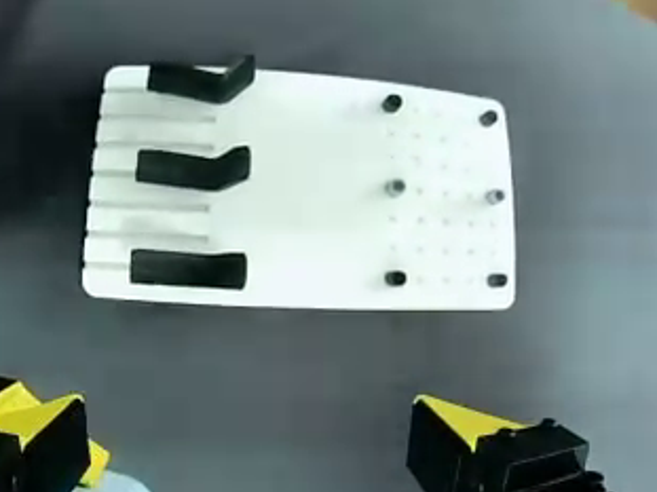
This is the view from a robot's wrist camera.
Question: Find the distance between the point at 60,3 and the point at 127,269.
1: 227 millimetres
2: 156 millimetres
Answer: 1

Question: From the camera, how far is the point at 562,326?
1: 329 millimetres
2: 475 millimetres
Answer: 1

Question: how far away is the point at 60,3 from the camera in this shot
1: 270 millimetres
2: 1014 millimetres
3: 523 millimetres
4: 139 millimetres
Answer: 1

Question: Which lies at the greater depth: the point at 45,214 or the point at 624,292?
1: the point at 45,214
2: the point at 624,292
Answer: 2

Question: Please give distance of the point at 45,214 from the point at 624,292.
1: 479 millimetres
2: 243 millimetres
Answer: 1

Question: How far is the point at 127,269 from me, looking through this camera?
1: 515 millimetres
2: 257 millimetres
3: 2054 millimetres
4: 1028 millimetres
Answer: 2

